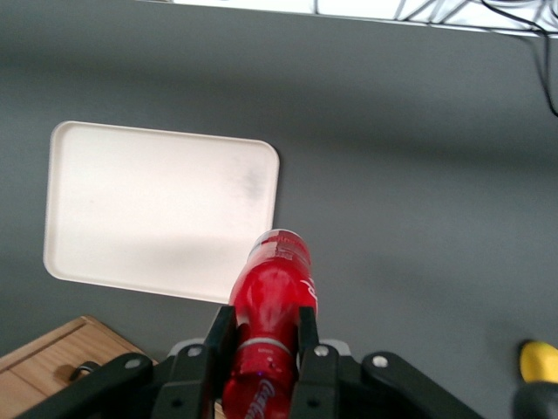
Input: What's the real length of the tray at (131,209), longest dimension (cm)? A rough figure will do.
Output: Roughly 39 cm.
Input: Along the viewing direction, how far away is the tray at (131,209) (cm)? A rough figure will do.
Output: 56 cm or so.
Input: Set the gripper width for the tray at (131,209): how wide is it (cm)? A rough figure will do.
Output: About 27 cm across.
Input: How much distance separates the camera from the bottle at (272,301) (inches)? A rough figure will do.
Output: Somewhere near 6 in.
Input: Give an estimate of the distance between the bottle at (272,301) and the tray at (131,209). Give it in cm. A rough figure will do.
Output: approx 48 cm
